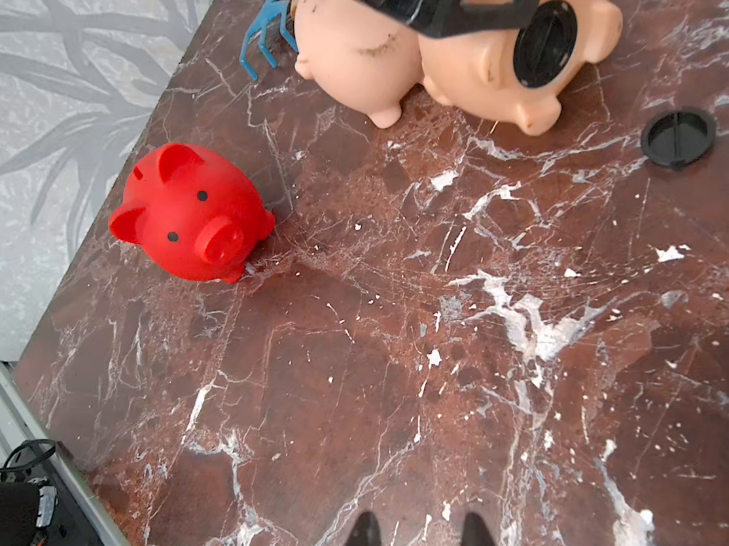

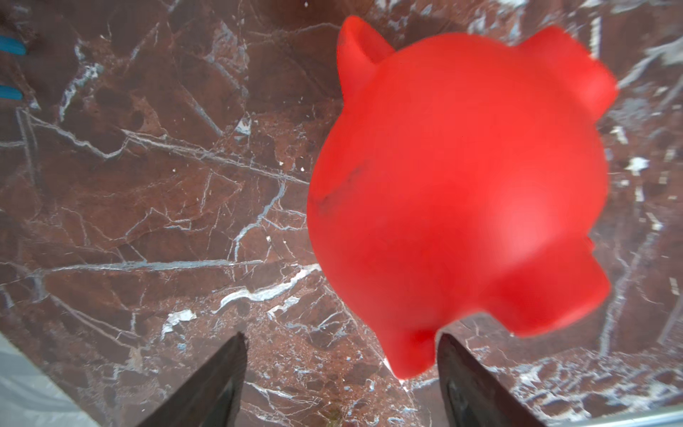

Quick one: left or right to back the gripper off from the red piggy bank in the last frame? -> left
